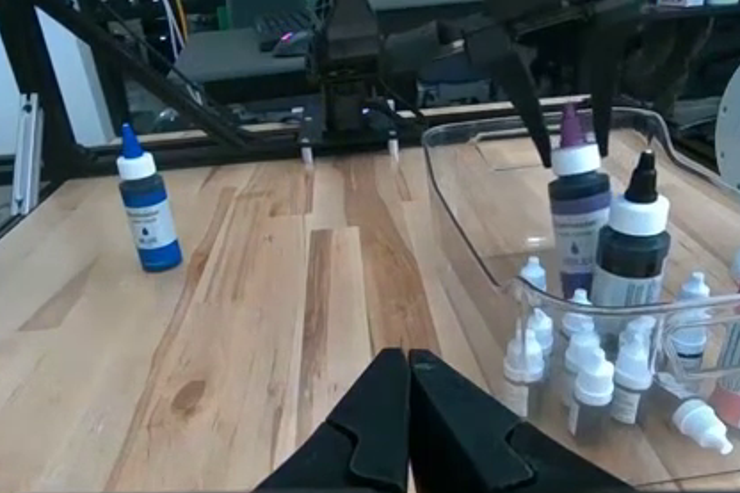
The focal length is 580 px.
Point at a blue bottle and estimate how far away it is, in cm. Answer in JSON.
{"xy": [143, 184], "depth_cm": 45.1}
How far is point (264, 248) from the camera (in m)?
0.512
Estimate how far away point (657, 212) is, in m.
0.286
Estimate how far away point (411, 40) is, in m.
0.334
